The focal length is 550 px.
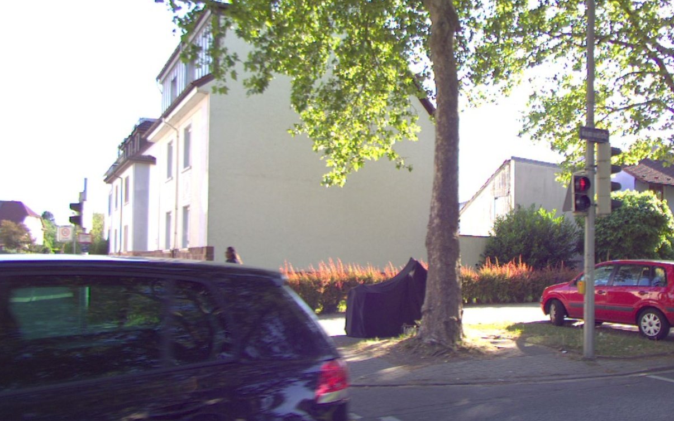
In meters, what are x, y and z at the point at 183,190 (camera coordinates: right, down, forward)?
(-5.85, -0.68, 22.21)

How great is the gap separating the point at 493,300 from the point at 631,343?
24.7 feet

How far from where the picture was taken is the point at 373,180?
22.6m

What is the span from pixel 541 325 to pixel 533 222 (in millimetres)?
13870

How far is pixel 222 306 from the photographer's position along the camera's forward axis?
260 centimetres

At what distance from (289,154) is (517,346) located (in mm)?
13923

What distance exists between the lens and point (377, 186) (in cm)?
2271

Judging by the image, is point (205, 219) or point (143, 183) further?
point (143, 183)

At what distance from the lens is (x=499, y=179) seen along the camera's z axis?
27079 mm

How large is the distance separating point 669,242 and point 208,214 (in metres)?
22.8

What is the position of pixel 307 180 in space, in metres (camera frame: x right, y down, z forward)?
(-1.09, -1.08, 21.28)

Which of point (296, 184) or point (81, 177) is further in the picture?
point (296, 184)

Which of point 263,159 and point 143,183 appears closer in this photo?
point 263,159

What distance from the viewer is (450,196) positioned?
31.0 feet

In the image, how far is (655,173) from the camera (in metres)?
30.3

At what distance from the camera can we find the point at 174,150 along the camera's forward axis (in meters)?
23.9

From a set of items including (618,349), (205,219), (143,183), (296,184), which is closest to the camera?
(618,349)

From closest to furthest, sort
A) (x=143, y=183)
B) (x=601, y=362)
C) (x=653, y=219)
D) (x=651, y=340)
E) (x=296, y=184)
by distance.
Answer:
1. (x=601, y=362)
2. (x=651, y=340)
3. (x=296, y=184)
4. (x=653, y=219)
5. (x=143, y=183)

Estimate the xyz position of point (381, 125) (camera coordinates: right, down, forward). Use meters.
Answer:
(1.10, -1.96, 13.43)

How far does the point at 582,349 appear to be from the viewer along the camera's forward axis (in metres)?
7.98

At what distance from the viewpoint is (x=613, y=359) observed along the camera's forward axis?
759 cm

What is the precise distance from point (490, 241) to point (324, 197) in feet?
26.9

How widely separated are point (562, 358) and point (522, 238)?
57.3 ft
